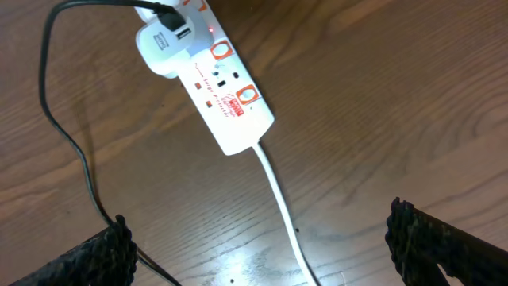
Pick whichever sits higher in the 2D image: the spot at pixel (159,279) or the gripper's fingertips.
the gripper's fingertips
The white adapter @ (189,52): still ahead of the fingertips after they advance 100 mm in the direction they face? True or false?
true
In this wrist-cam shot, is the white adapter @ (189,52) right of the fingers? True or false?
false
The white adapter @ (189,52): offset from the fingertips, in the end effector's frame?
59 mm to the left / 47 mm up / 180 mm forward
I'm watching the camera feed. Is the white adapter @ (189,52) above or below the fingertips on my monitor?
above
